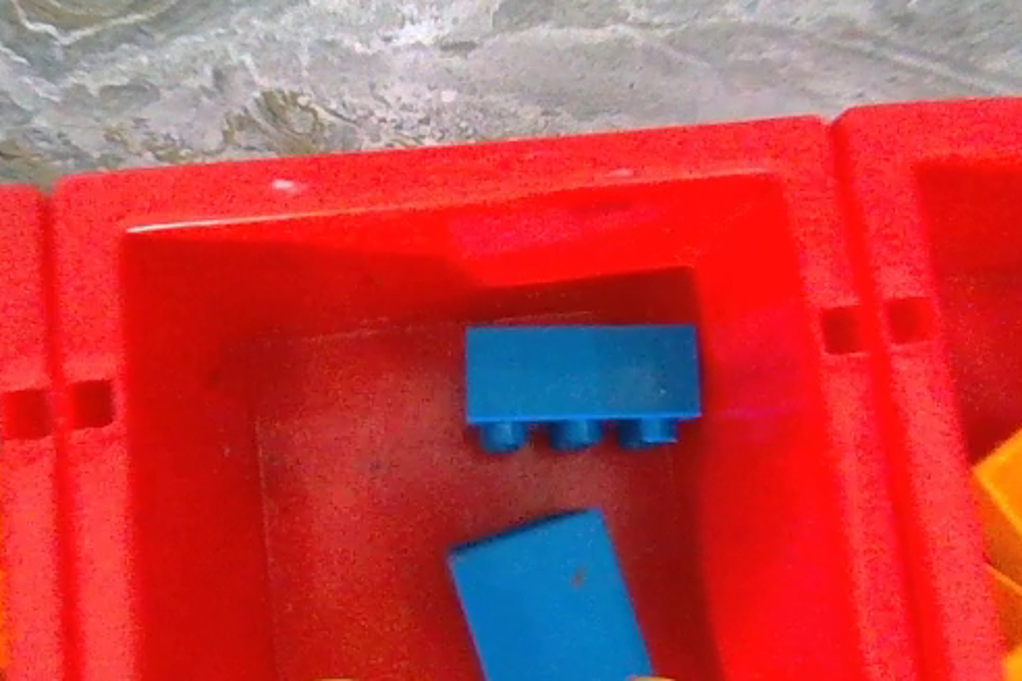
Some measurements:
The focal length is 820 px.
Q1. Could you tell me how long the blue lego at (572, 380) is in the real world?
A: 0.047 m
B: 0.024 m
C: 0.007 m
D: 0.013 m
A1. A

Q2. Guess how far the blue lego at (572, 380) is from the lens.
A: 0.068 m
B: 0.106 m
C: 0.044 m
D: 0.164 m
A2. D

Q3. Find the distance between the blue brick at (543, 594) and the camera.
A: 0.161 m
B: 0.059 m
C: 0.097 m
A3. A

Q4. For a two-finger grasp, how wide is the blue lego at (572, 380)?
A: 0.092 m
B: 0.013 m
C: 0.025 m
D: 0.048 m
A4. C

